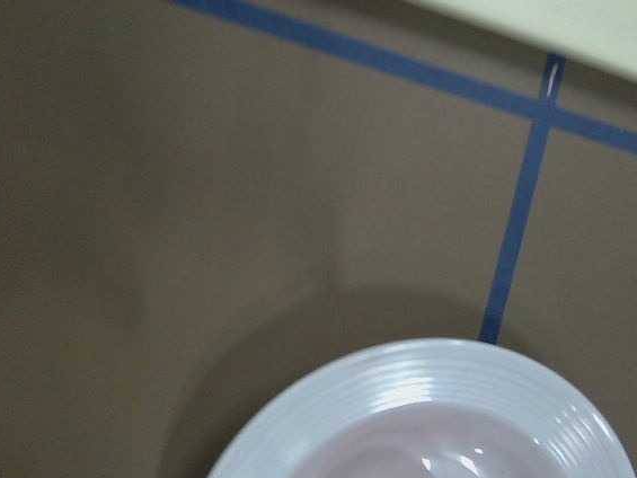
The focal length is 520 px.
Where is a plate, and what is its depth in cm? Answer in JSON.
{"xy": [465, 422], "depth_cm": 23.9}
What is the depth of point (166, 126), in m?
0.233
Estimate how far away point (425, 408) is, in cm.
23.2
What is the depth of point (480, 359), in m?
0.228
